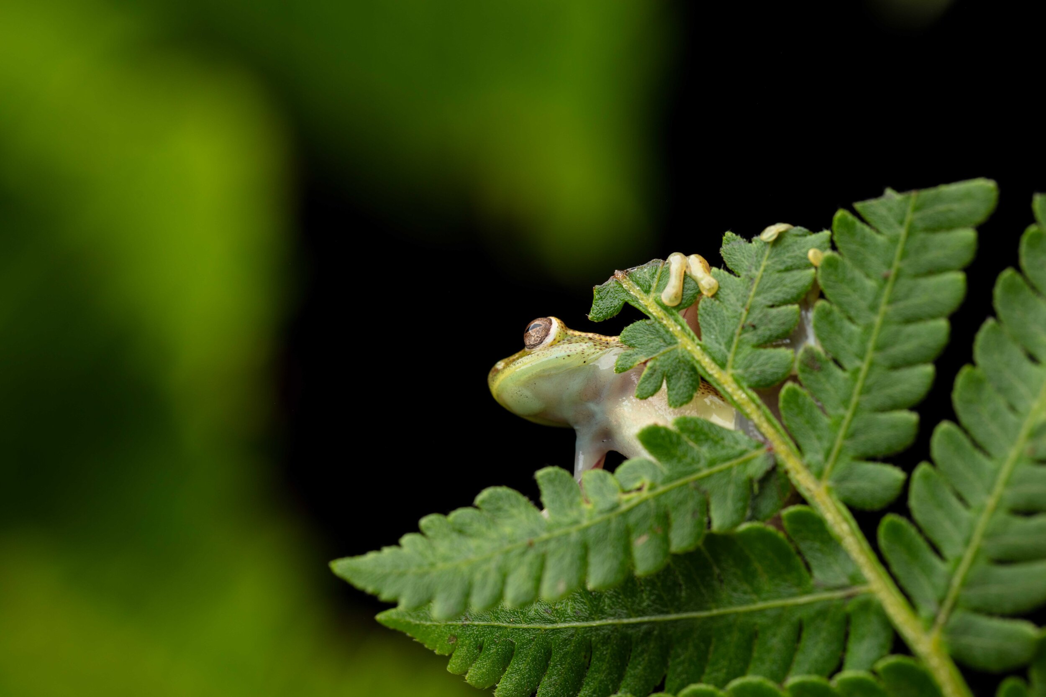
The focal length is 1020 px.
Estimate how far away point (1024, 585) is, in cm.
6.5
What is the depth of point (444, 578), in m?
0.073
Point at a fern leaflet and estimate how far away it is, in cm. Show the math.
Position in the image: (573, 527)
Edges: (347, 580), (771, 464)
Span in the image = sqrt((771 - 347)^2 + (580 - 464)^2) = 440 px
True span: about 3.2 cm
Distance from the camera = focal length * true span / span in the image = 1020 * 3.2 / 440 = 7.4 cm
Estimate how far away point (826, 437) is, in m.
0.074
